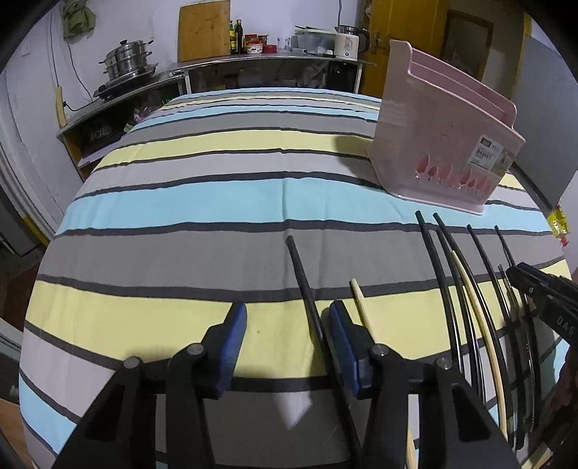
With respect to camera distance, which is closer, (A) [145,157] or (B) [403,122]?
(B) [403,122]

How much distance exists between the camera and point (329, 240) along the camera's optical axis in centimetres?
15.0

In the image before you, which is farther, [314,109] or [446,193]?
[314,109]

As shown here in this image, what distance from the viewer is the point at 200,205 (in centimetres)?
16.5

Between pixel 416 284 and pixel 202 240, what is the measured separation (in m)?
0.15

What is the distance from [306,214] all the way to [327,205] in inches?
0.78

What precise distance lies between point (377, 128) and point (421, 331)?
0.673 feet

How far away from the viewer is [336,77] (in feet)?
4.41

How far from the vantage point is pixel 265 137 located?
0.773 feet

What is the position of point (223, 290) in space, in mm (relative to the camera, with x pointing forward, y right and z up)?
(124, -38, -32)

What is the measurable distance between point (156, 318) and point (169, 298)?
0.050 feet

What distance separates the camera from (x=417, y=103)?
0.418ft

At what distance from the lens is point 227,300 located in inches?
4.75

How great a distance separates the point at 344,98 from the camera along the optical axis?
40.7 centimetres

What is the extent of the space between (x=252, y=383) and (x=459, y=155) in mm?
228

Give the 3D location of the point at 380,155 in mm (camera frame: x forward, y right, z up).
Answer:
(204, 92, 81)

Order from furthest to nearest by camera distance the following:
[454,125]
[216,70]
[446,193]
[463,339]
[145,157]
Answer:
[216,70] → [145,157] → [446,193] → [454,125] → [463,339]

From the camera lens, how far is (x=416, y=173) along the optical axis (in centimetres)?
17.1

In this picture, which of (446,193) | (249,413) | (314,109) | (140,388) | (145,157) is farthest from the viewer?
(314,109)

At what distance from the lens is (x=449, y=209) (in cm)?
18.4

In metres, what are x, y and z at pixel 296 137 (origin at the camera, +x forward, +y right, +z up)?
(0.239, 0.009, 0.111)

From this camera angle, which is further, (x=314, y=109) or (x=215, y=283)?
(x=314, y=109)

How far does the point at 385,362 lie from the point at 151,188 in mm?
215
